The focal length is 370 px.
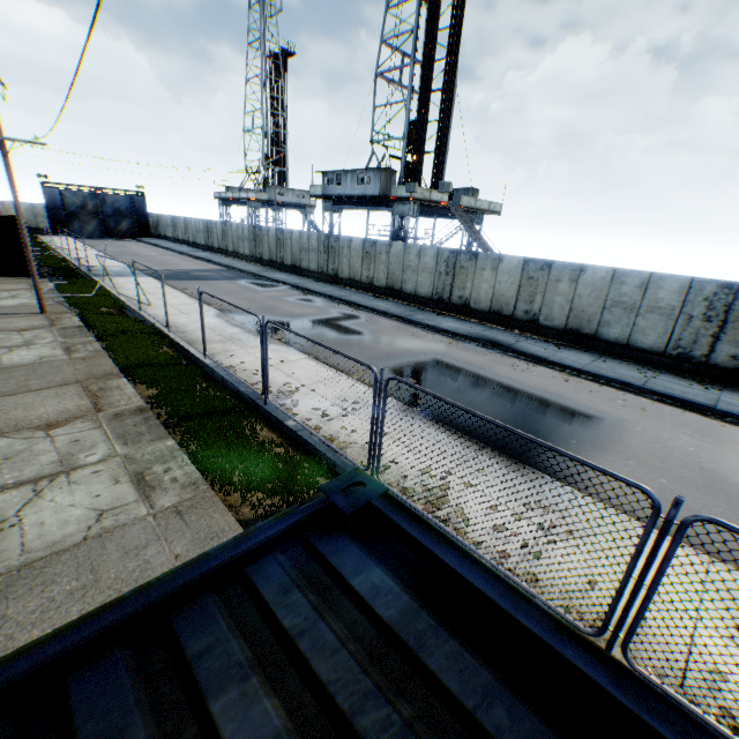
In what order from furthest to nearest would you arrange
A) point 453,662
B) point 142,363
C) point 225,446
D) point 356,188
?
1. point 356,188
2. point 142,363
3. point 225,446
4. point 453,662

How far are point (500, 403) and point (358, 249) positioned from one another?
56.9 feet

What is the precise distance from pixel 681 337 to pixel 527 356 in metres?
5.31

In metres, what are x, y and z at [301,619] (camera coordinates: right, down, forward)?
(-0.25, 0.93, 1.38)

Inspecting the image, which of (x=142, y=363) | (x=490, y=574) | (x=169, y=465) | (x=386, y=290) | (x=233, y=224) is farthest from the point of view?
(x=233, y=224)

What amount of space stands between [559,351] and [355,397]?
32.8 feet

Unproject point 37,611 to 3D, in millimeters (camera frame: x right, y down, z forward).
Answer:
(-3706, 2701, 4125)

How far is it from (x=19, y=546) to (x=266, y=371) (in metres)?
4.93

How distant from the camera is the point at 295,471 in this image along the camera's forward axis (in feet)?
22.3

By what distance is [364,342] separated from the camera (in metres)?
15.1

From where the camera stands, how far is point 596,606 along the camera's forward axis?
4695 millimetres

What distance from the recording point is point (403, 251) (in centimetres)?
2200

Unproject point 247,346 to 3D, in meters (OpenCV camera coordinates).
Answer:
(-4.24, -0.78, 12.88)

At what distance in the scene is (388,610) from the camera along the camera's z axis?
1.44 m

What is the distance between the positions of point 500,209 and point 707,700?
3766 cm

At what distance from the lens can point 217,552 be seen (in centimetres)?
150

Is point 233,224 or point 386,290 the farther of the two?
point 233,224

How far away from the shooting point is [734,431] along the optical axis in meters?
10.1

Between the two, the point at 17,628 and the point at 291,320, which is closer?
the point at 17,628

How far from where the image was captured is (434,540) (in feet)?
5.37

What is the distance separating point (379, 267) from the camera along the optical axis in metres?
23.7

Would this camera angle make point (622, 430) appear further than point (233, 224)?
No

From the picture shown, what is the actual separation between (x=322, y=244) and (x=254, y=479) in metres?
23.6
